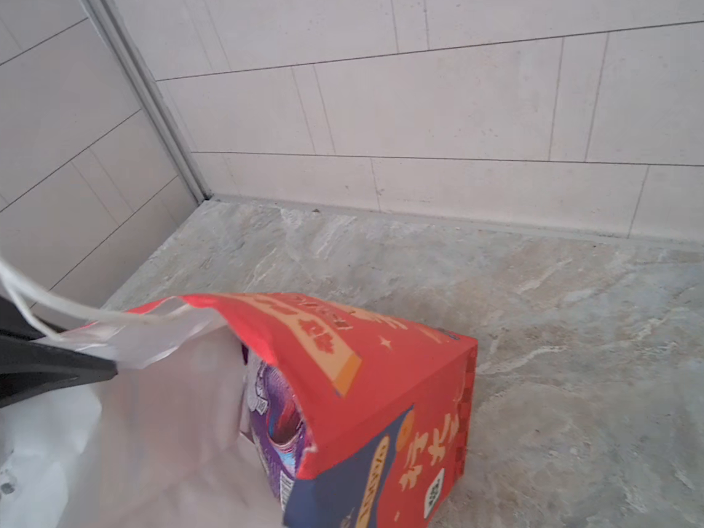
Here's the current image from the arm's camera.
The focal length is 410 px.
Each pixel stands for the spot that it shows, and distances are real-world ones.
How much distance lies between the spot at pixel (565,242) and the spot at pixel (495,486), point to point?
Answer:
297 mm
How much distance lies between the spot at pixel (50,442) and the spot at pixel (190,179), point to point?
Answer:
686 mm
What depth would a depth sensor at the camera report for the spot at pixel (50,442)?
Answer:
217 mm
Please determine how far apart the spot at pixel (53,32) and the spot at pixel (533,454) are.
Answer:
812 mm
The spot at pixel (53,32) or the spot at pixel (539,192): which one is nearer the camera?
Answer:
the spot at pixel (539,192)
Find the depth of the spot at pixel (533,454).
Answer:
344 mm
